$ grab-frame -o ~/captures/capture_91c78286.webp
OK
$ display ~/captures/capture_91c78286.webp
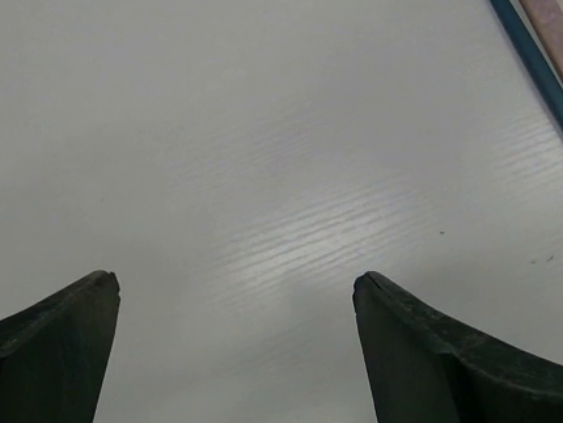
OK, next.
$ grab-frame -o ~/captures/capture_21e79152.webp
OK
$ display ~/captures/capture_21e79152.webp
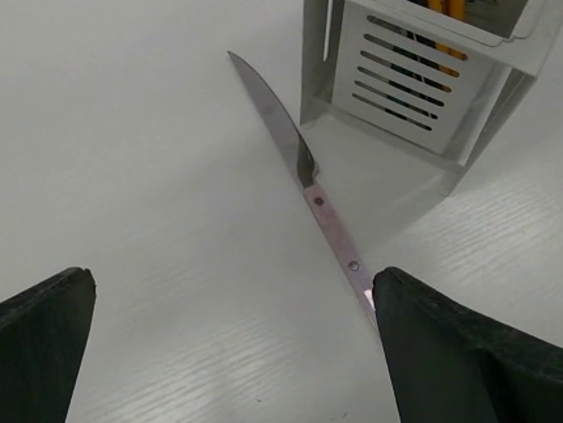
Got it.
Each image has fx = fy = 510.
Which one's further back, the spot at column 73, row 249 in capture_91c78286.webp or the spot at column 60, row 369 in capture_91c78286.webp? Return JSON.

{"estimate": "spot at column 73, row 249 in capture_91c78286.webp"}

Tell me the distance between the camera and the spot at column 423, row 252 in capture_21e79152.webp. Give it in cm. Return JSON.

{"estimate_cm": 32.1}

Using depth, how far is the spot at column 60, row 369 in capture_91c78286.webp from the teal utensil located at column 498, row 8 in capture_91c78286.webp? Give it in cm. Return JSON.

{"estimate_cm": 25.2}

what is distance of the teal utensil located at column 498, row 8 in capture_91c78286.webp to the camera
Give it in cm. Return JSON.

{"estimate_cm": 25.6}

